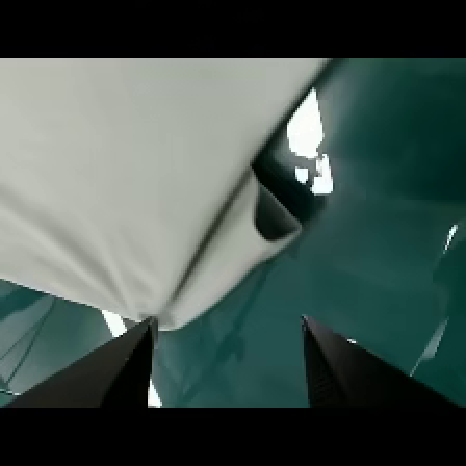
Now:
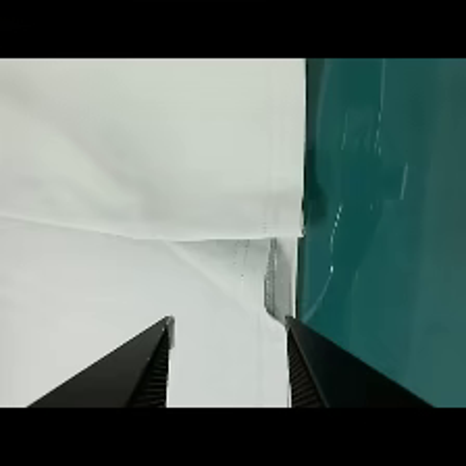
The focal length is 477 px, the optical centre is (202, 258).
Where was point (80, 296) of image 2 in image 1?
[81, 162]
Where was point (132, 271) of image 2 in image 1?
[134, 109]
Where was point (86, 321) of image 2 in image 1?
[98, 198]
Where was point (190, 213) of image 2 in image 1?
out of view
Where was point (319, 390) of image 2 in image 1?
on the gripper
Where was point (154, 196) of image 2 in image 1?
out of view
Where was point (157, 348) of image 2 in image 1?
on the gripper
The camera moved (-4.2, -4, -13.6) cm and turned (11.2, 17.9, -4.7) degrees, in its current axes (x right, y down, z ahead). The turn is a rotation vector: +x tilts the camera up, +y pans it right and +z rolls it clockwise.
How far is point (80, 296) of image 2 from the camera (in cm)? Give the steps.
In image 1: (81, 162)
Lens distortion: small
Without the rotation = (81, 162) rotated by (-11.2, -17.9, 4.7) degrees = (-87, 233)
Shift in x = -87 - 80 = -167 px
Pixels from centre = -87 - 202 = -289 px
Depth = (focal length * move right - pixels from centre * move ahead) / shift = (477 * (-4.2) - (-289) * (-13.6)) / (-167) = (-2003.4 - 3930.4) / (-167) = -5933.8 / (-167) = 35.5 cm
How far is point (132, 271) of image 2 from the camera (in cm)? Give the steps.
In image 1: (134, 109)
Lens distortion: small
Without the rotation = (134, 109) rotated by (-11.2, -17.9, 4.7) degrees = (-14, 187)
Shift in x = -14 - 132 = -146 px
Pixels from centre = -14 - 202 = -216 px
Depth = (focal length * move right - pixels from centre * move ahead) / shift = (477 * (-4.2) - (-216) * (-13.6)) / (-146) = (-2003.4 - 2937.6) / (-146) = -4941 / (-146) = 33.8 cm
